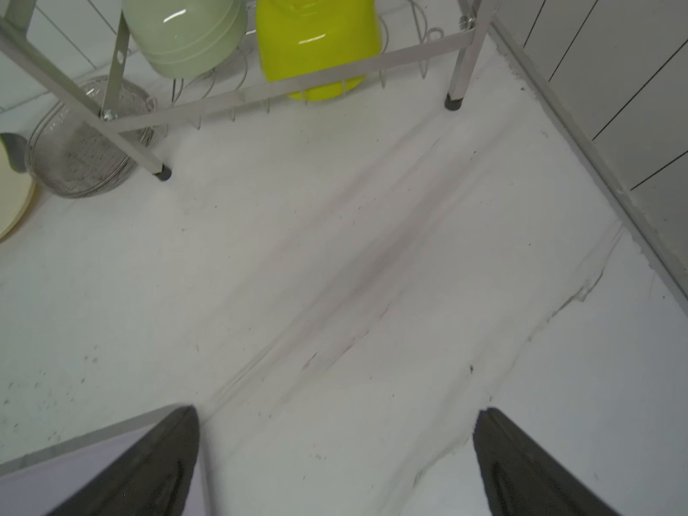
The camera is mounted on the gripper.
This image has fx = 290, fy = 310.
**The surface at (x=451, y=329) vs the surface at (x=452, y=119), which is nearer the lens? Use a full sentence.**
Of the surface at (x=452, y=119) and the surface at (x=451, y=329), the one nearer the lens is the surface at (x=451, y=329).

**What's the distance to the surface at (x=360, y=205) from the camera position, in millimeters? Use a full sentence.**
The surface at (x=360, y=205) lies at roughly 272 mm from the camera.

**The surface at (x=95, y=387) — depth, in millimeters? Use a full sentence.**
Looking through the camera, the surface at (x=95, y=387) is about 253 mm away.

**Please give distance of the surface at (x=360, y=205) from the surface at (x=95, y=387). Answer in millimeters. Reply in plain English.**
Straight-line distance, the surface at (x=360, y=205) to the surface at (x=95, y=387): 282 mm.

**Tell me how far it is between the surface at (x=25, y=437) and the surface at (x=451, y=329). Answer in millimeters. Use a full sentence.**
The distance of the surface at (x=25, y=437) from the surface at (x=451, y=329) is about 375 mm.

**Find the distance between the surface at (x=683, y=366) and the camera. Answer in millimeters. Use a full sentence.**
The surface at (x=683, y=366) appears at a camera distance of 204 mm.

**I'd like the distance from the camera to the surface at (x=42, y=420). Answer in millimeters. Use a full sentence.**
Looking through the camera, the surface at (x=42, y=420) is about 250 mm away.

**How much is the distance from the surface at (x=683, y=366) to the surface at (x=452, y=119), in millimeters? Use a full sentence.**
The Euclidean distance from the surface at (x=683, y=366) to the surface at (x=452, y=119) measures 251 mm.

